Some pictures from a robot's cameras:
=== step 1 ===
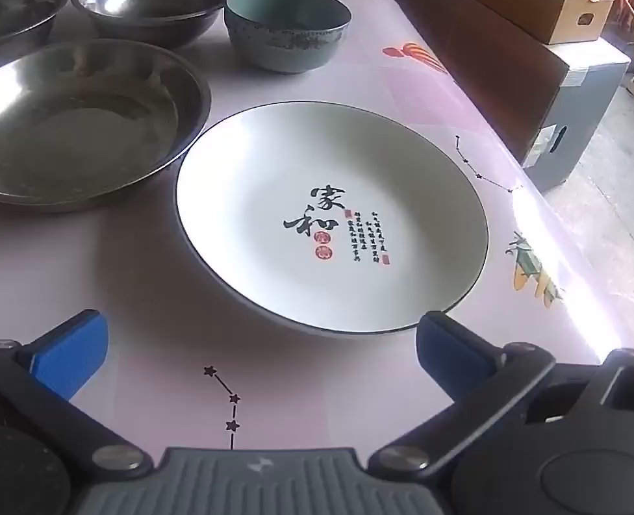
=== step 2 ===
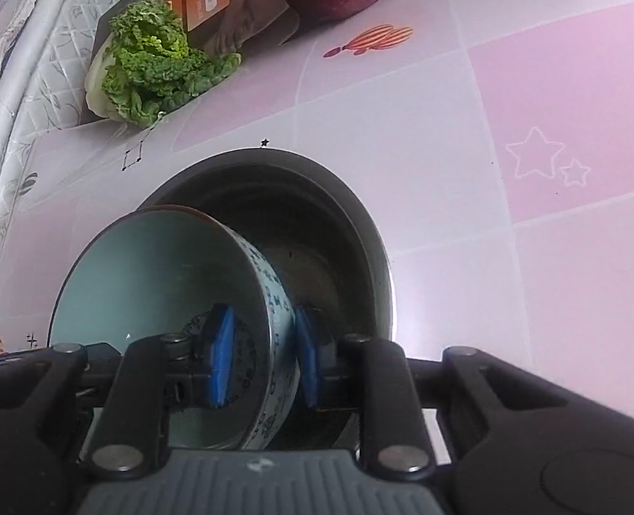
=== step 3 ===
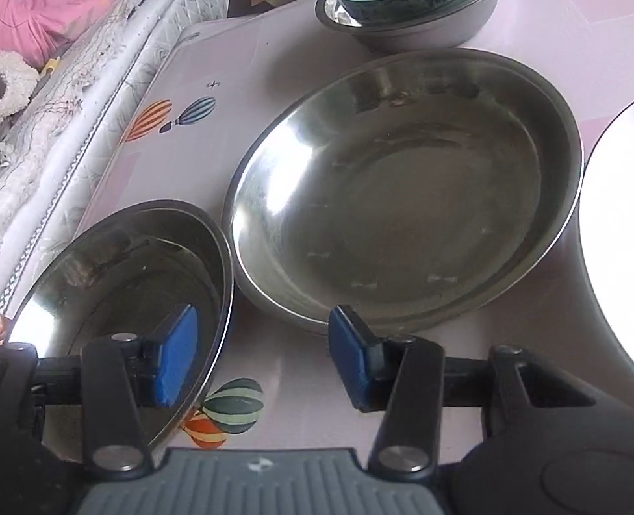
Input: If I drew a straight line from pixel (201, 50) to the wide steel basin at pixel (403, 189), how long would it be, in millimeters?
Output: 379
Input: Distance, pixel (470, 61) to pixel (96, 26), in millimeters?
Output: 687
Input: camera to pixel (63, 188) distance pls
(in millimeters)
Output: 525
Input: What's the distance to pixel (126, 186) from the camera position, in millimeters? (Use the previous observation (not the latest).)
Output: 333
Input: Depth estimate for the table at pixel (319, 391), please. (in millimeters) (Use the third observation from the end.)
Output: 232
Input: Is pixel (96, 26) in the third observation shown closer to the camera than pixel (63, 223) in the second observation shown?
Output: No.
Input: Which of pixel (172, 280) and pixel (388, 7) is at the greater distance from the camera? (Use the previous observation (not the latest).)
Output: pixel (388, 7)
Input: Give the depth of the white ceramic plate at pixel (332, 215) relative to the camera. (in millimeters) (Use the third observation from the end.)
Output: 300
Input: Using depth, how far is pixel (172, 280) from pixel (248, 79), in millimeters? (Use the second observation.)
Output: 206
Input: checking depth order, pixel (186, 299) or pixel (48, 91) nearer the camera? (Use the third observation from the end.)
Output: pixel (186, 299)
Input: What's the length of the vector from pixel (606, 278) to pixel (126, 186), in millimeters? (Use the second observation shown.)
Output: 308
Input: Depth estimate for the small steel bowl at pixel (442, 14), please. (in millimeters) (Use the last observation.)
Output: 286
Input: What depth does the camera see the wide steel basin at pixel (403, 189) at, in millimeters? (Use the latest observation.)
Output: 276
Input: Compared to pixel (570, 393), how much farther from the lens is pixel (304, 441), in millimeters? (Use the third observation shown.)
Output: 136
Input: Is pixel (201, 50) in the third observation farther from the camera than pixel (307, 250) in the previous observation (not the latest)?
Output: Yes.
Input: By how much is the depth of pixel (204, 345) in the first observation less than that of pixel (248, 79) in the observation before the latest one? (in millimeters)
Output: 104
